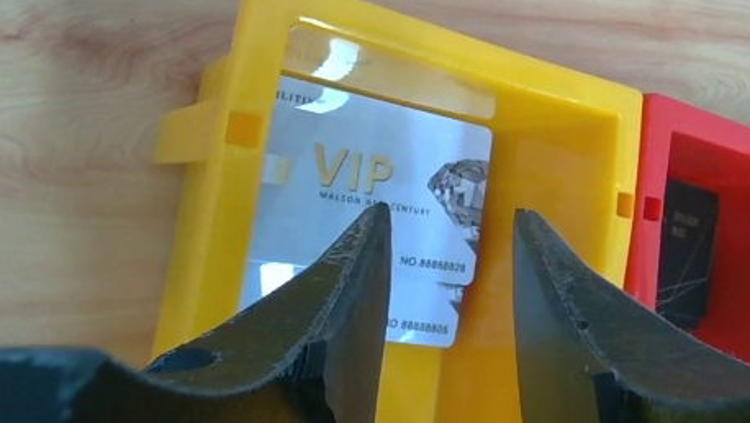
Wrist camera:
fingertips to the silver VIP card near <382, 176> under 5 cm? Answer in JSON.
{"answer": false}

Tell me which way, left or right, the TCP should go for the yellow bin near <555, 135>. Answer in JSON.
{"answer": "right"}

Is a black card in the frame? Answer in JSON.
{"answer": true}

